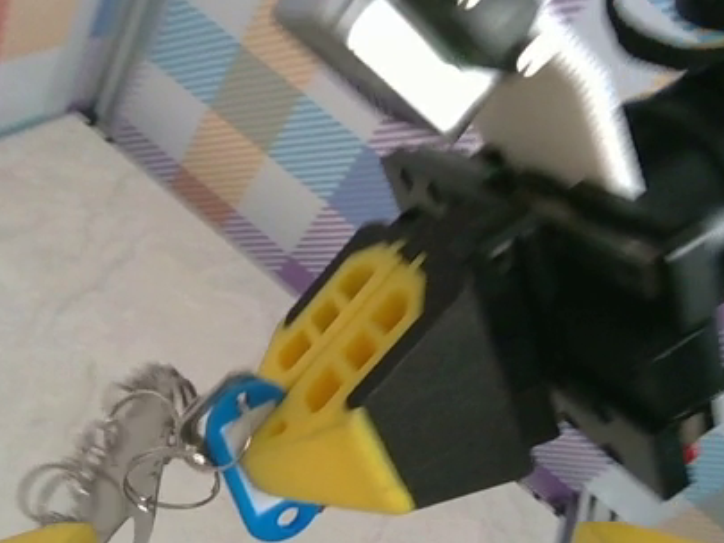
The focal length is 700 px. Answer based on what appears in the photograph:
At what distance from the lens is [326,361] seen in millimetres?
166

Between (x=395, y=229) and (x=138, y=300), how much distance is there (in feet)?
1.71

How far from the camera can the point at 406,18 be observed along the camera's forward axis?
136 mm

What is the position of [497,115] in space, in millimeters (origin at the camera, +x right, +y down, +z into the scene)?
(34, -39, 178)

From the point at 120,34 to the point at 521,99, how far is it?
2.353 ft

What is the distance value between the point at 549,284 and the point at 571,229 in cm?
1.5

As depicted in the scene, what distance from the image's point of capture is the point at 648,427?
15.5 cm

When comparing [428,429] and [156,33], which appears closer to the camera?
[428,429]

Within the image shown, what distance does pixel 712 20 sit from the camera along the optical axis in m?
0.18

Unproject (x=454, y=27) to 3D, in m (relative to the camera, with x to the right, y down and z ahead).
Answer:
(0.017, -0.045, 0.133)

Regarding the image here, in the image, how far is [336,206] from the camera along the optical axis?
795mm

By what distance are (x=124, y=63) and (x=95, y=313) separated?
0.33 m

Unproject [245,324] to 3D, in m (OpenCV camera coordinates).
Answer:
(-0.118, 0.054, 0.709)

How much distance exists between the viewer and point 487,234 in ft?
0.52

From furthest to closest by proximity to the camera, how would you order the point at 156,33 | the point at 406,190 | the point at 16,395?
the point at 156,33, the point at 16,395, the point at 406,190

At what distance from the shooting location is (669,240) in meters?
0.14

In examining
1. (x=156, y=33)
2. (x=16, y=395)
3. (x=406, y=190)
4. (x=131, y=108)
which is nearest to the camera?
(x=406, y=190)

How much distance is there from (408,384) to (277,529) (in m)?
0.06

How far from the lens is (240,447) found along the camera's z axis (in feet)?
0.54

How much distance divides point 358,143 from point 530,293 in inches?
23.89

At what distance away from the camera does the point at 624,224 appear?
148 millimetres

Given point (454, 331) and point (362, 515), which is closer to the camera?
point (454, 331)

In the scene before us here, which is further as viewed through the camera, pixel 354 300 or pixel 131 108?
pixel 131 108
